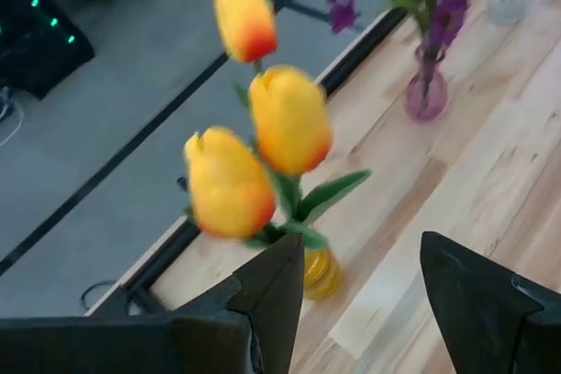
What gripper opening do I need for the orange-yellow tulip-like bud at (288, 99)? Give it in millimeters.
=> 29 millimeters, roughly.
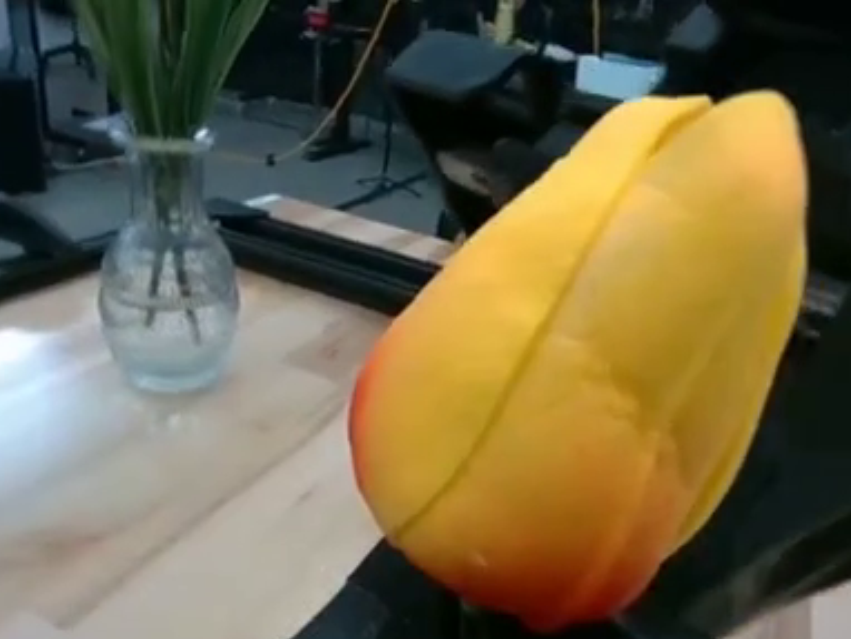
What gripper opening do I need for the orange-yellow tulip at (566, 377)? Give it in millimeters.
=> 36 millimeters, roughly.
